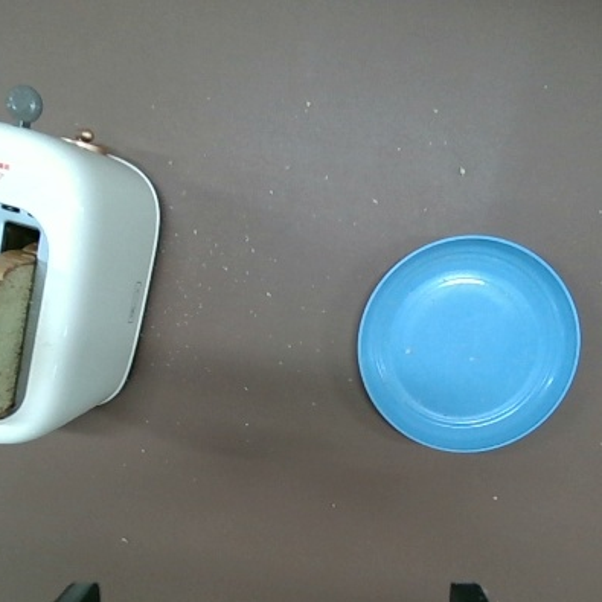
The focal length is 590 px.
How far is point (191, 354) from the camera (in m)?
0.565
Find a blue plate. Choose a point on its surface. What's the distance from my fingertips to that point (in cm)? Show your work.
Where the fingertips would meet: pixel (277, 595), depth ≈ 16.4 cm
Blue plate: pixel (470, 328), depth ≈ 54.2 cm
Ahead = object depth − fingertip depth = 54.2 − 16.4 = 37.8 cm
Right of the fingertips ≈ 15.3 cm
Down from the fingertips ≈ -10.2 cm
Straight-line distance = √(ahead² + right² + down²) = √(37.8² + 15.3² + (-10.2)²) = 42.0 cm
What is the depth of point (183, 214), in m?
0.538
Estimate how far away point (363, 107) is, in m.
0.513
